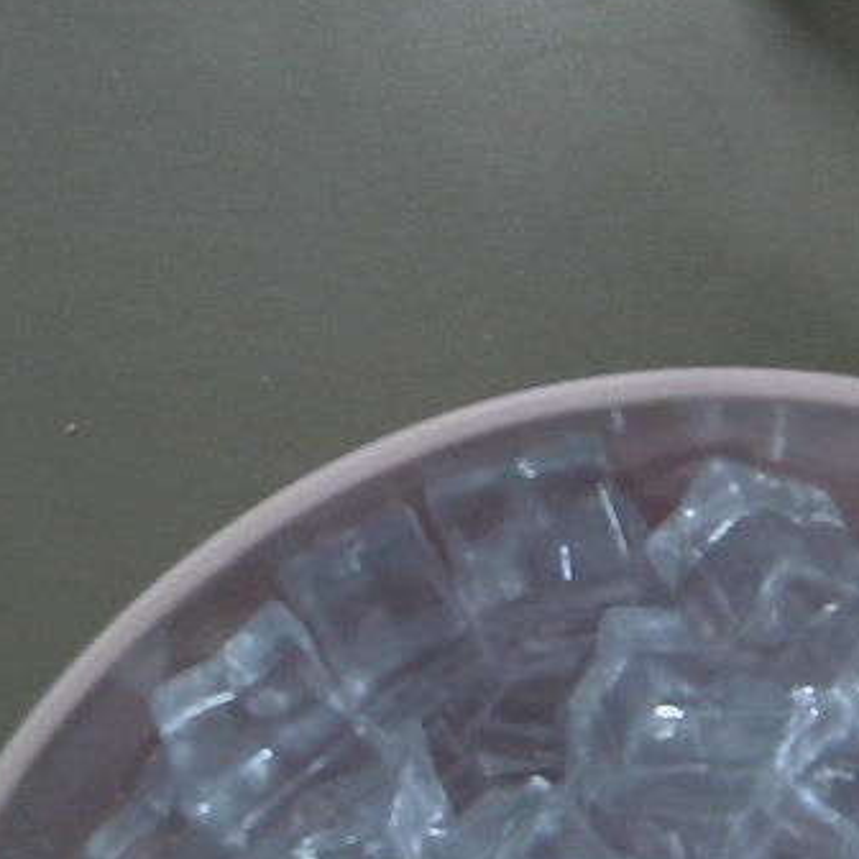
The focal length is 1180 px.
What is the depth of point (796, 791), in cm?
18.1
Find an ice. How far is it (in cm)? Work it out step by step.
Pixel: (371, 589)
Opposite edges: (339, 534), (430, 712)
Span in pixels = sqrt((430 - 339)^2 + (712 - 534)^2) = 200 px
Physical span ≈ 3.2 cm
Depth = focal length * physical span / span in pixels = 1180 * 3.2 / 200 = 18.9 cm
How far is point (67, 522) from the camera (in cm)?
24.9
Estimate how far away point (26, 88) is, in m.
0.27
